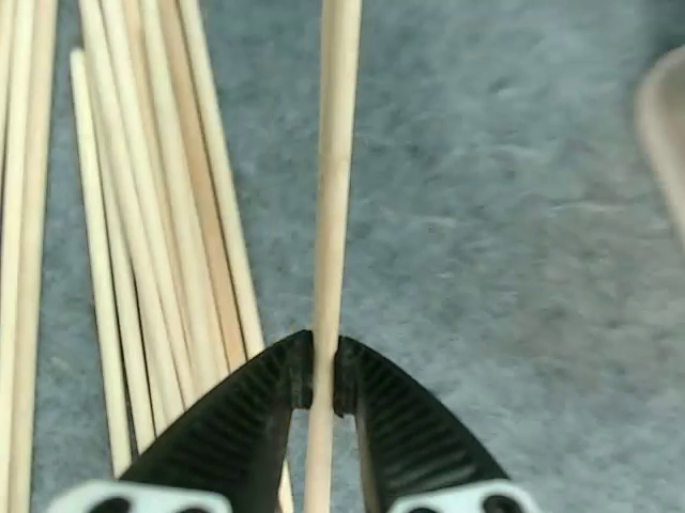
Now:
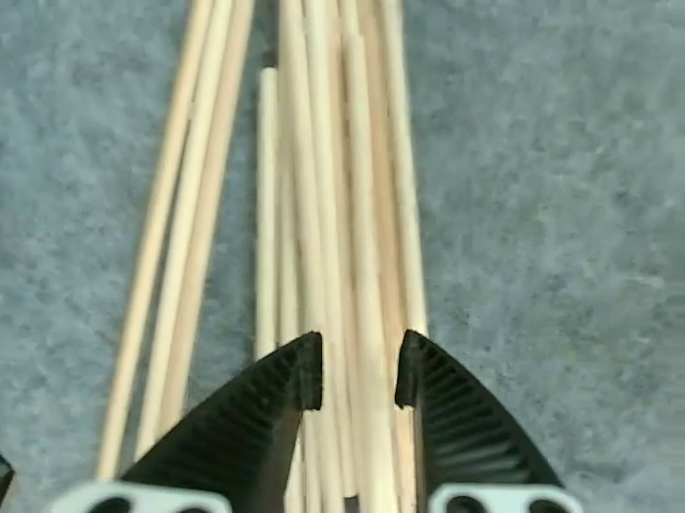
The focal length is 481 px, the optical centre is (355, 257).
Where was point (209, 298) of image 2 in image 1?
[47, 269]
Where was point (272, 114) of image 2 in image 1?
[84, 93]
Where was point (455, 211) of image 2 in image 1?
[269, 171]
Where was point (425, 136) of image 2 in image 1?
[234, 105]
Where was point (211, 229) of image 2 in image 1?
[40, 204]
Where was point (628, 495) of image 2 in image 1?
hidden
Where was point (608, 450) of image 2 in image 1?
[425, 373]
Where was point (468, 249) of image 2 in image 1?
[284, 206]
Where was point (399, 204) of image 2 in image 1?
[211, 168]
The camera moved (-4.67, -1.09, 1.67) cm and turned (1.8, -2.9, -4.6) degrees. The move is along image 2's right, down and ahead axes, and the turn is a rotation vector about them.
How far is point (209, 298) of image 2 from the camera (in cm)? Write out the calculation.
Match in image 1: (47, 269)
Lens distortion: small
Corrected for the turn = (47, 269) rotated by (-1.8, 2.9, 4.6) degrees = (80, 260)
Parallax in x = 80 - 209 = -129 px
Pixels from centre = 80 - 355 = -275 px
Depth = (focal length * move right - pixels from centre * move ahead) / parallax = (481 * (-4.67) - (-275) * 1.67) / (-129) = (-2246.27 - (-459.25)) / (-129) = -1787.02 / (-129) = 13.9 cm
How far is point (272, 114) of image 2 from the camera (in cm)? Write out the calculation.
Match in image 1: (84, 93)
Lens distortion: small
Corrected for the turn = (84, 93) rotated by (-1.8, 2.9, 4.6) degrees = (131, 94)
Parallax in x = 131 - 272 = -141 px
Pixels from centre = 131 - 355 = -224 px
Depth = (focal length * move right - pixels from centre * move ahead) / parallax = (481 * (-4.67) - (-224) * 1.67) / (-141) = (-2246.27 - (-374.08)) / (-141) = -1872.19 / (-141) = 13.3 cm
